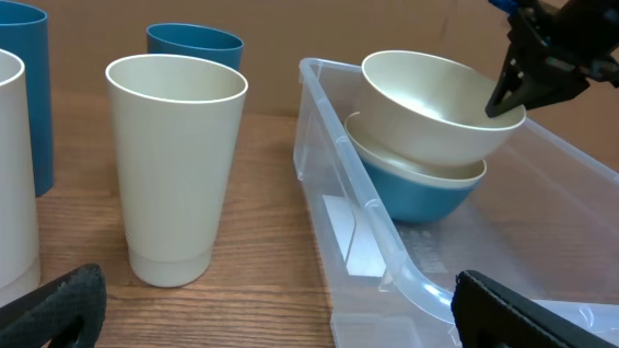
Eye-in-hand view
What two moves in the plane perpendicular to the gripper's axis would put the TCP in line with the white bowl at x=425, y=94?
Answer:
0.175 m right, 0.050 m down
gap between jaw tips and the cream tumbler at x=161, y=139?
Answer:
0.140 m
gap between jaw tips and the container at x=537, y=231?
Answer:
0.402 m
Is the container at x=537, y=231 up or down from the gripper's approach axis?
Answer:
down
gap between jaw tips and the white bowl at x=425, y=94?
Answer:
0.396 m
